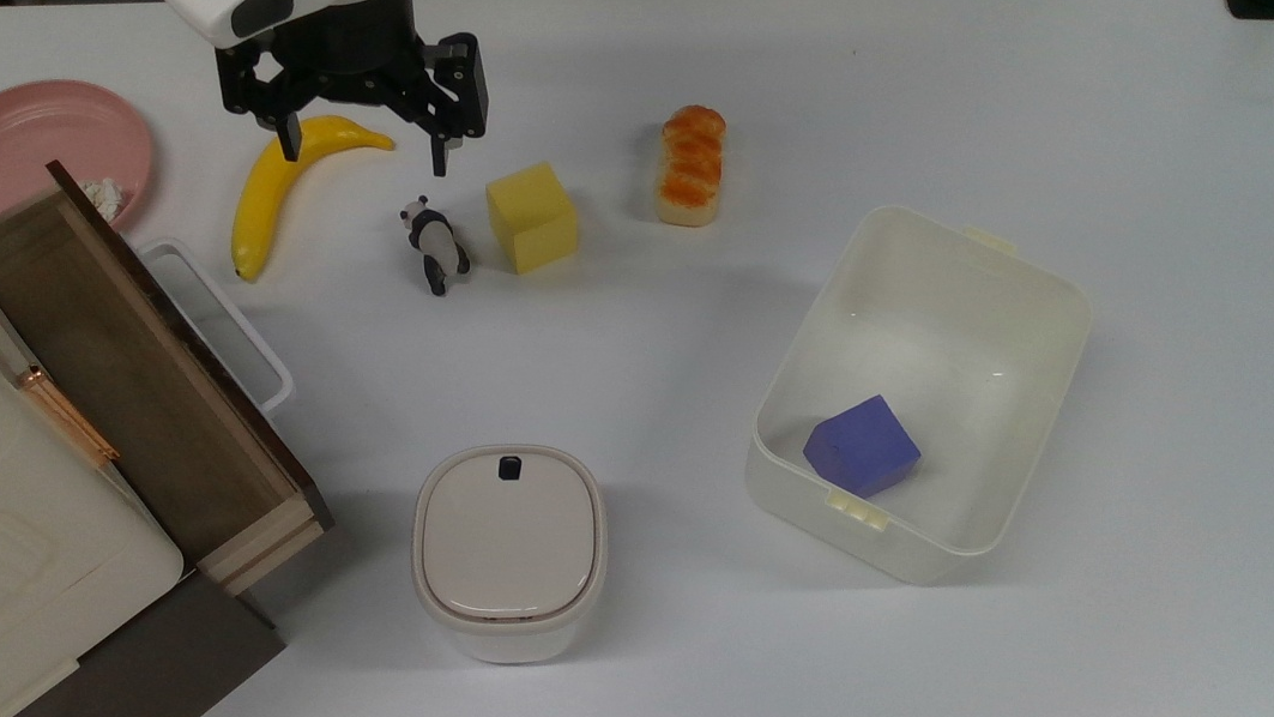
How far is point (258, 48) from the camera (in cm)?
59.5
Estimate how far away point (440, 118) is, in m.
0.64
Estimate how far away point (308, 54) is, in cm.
55.2
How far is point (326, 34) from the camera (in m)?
0.54
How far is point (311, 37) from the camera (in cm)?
54.2
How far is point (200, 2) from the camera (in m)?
0.47
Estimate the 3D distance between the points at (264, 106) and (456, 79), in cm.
12.4
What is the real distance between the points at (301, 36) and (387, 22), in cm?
4.4
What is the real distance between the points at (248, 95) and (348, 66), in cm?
10.3
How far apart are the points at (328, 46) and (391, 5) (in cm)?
3.8
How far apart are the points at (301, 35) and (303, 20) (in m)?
0.01
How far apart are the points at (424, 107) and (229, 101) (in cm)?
11.4
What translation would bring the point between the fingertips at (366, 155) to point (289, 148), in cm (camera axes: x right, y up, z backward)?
-4.3, 0.0, 2.1
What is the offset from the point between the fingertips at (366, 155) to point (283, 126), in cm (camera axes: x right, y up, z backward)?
-4.1, 0.9, 3.8
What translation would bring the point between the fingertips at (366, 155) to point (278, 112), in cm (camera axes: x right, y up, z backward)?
-3.9, 1.4, 5.3
